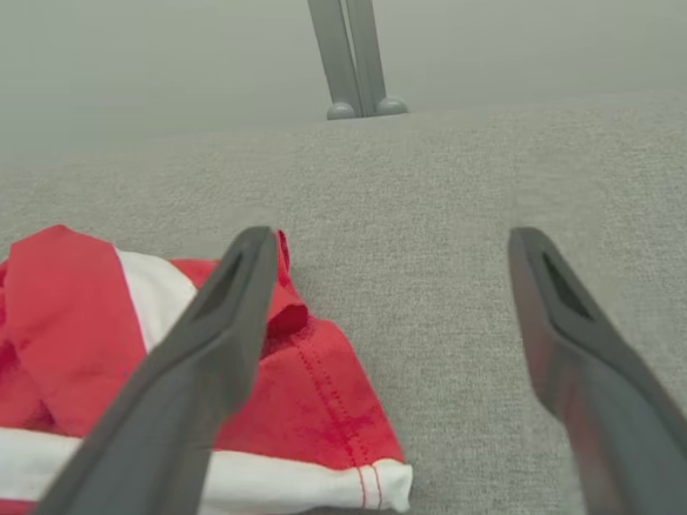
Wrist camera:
Depth-wise, how much farther is pixel column 595, row 199 than pixel column 40, row 330 in cm? Tell me briefly. Close to 7.3 cm.
Checking: how far is pixel column 404, row 483 from pixel column 106, row 38 in cm? Tell me briefly. Approximately 72.7 cm.
Which is at a greater distance from the camera, pixel column 61, row 423 or pixel column 106, row 38? Tell me briefly. That would be pixel column 106, row 38.
How much is the distance from pixel column 595, row 199 to pixel column 61, row 423 in cm? Tell me briefly. I'd say 27.4 cm.
Is the gap between the camera and pixel column 600, row 126 smaller than 20 cm? (yes/no) no
Pixel column 404, row 483 and pixel column 253, row 31: which one is nearer to the camera? Tell me briefly. Pixel column 404, row 483, it seems.
